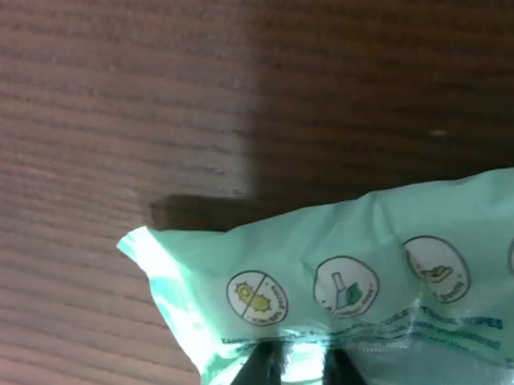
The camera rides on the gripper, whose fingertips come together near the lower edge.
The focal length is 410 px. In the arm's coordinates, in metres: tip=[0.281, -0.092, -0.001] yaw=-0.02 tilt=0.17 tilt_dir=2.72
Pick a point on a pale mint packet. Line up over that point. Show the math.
Pale mint packet: pixel (500, 284)
Spot straight below the gripper: (300, 370)
Gap right in the picture ~ 0.039 m
Gap up in the picture ~ 0.027 m
Picture right, in the arm's axes = (cos(yaw), sin(yaw)) = (cos(-0.02), sin(-0.02)) = (1.000, -0.020)
Picture up, in the arm's axes = (-sin(yaw), cos(yaw)) = (0.020, 1.000)
Move = gap right * picture right + gap up * picture up = 0.039 * (1.000, -0.020) + 0.027 * (0.020, 1.000) = (0.040, 0.026) m
Target = tip + move = (0.281, -0.092) + (0.040, 0.026) = (0.321, -0.066) m
Length of the move = sqrt(0.040**2 + 0.026**2) = 0.048 m
Lined up already (within 0.02 m)? 0.048 >= 0.02, so no
